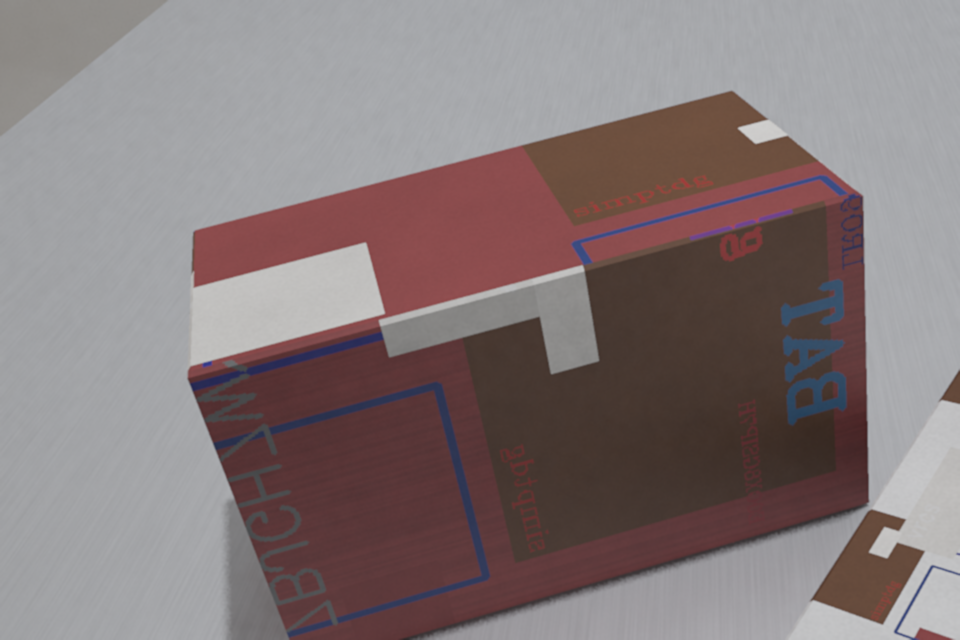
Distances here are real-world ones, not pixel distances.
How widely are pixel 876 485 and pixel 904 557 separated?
5.2 cm

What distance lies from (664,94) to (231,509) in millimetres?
262

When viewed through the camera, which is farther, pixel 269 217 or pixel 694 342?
pixel 269 217

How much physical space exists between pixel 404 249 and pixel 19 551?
0.14m

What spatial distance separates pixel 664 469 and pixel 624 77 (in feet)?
0.95

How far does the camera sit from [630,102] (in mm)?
465

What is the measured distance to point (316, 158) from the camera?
478 mm

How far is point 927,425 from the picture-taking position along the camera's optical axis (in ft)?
0.76

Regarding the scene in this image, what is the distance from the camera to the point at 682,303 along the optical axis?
0.21m

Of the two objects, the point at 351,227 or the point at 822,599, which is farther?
the point at 351,227

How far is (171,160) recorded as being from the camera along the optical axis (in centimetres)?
50.9

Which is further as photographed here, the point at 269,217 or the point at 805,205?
the point at 269,217

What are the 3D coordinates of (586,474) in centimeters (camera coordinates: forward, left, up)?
(22.9, -2.1, -3.1)

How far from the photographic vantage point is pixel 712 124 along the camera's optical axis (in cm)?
24.7

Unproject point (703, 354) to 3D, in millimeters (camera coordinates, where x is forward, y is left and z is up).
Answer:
(220, -43, -7)

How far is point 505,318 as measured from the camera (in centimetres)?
20.8

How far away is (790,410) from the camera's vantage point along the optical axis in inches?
9.10
